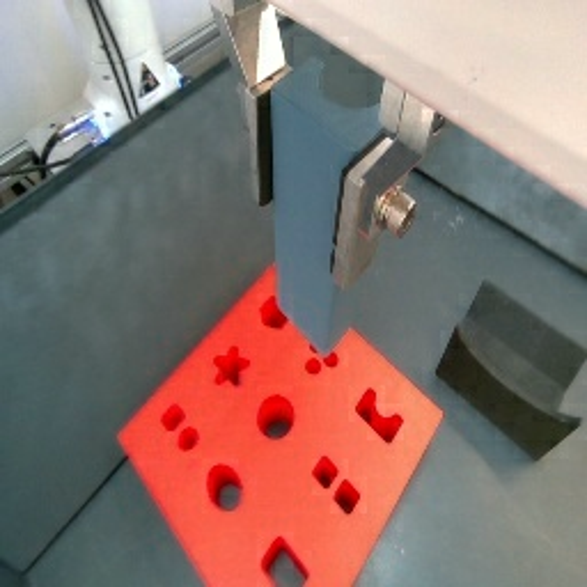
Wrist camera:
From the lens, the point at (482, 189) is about 0.532m away.
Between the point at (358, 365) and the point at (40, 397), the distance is 0.321m.
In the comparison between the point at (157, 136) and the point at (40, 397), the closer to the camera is the point at (40, 397).
